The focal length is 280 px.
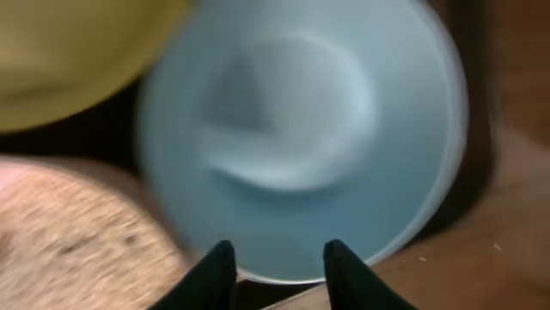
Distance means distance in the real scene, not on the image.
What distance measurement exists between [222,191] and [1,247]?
96 mm

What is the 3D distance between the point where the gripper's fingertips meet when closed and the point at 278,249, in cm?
4.3

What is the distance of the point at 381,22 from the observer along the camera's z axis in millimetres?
135

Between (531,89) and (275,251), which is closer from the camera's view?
(275,251)

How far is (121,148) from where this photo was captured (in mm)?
131

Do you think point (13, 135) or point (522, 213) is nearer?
point (13, 135)

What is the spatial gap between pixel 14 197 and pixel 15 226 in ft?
0.043

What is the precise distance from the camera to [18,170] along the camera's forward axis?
0.118 metres

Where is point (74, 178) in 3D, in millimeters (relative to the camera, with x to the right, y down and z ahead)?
(-90, 10, 122)

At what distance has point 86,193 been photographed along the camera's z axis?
0.123 metres

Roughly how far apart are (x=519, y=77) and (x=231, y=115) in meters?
0.168

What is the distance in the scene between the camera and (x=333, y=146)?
0.487 ft

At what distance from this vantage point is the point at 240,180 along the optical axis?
14.3 centimetres

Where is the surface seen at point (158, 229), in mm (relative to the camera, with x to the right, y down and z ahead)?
(-57, 35, 133)

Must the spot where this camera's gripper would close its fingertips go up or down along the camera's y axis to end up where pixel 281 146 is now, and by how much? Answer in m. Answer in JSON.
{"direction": "up", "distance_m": 0.038}

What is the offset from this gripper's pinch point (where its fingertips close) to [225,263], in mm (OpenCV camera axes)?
(-14, -2, -13)

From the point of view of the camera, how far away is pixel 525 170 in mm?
178

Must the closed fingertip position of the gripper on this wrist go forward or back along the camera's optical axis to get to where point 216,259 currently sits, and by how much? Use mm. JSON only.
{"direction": "back", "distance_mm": 17}

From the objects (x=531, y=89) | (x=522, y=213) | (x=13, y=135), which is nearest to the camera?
(x=13, y=135)

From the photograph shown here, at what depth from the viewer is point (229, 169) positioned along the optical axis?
141mm

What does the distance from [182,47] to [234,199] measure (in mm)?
75

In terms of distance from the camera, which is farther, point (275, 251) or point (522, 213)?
point (522, 213)

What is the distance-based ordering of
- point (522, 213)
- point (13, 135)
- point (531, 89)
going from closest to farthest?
point (13, 135) → point (531, 89) → point (522, 213)

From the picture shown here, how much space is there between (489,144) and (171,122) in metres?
0.183

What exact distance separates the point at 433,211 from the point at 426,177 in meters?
0.036

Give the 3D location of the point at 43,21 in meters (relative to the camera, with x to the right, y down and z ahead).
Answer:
(-0.095, -0.055, 0.113)

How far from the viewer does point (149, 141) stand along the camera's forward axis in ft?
0.418
